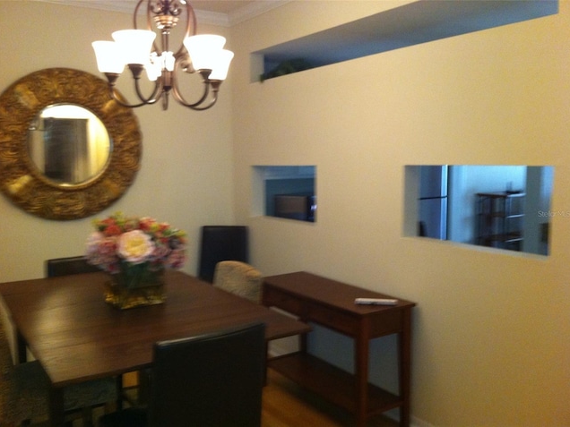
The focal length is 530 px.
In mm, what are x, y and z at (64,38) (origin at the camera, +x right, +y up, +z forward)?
(-1593, 1272, 3816)

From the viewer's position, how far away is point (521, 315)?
246cm

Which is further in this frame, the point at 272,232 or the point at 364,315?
the point at 272,232

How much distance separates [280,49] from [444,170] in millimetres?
2010

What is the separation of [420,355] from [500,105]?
1422 mm

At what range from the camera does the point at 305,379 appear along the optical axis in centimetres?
331

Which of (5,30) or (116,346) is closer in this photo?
(116,346)

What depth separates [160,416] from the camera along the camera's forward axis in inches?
71.8

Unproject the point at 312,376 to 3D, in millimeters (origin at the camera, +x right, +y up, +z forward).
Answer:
(173, -1035, 3344)

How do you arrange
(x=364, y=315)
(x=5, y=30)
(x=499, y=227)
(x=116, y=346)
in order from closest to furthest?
(x=116, y=346), (x=364, y=315), (x=5, y=30), (x=499, y=227)

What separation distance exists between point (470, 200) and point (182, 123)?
2.88 m

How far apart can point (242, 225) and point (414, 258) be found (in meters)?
1.93

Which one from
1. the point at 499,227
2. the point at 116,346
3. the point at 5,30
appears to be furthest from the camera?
the point at 499,227

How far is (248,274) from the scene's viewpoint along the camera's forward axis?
3006 millimetres

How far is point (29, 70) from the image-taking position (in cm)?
370

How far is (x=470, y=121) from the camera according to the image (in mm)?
2625

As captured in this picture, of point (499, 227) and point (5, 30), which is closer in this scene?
point (5, 30)

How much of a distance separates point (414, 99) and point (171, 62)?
4.37 feet

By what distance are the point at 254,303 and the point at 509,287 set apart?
4.13 ft

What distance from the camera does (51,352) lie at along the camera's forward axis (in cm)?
196

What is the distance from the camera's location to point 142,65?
7.32 feet

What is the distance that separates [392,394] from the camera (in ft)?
10.1

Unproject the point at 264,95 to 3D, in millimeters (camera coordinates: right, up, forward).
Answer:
(-158, 925, 4121)
